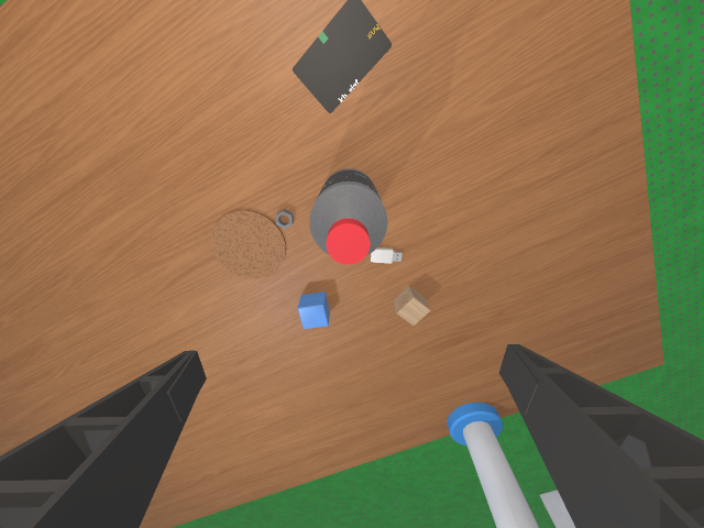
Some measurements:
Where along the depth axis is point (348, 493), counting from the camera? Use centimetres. 181.6 centimetres
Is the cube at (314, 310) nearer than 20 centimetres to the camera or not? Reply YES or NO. NO
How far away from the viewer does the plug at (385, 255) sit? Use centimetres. 35.5 centimetres
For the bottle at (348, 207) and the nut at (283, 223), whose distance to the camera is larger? the nut
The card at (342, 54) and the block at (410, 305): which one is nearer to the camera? the card
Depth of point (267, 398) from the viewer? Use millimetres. 473 millimetres
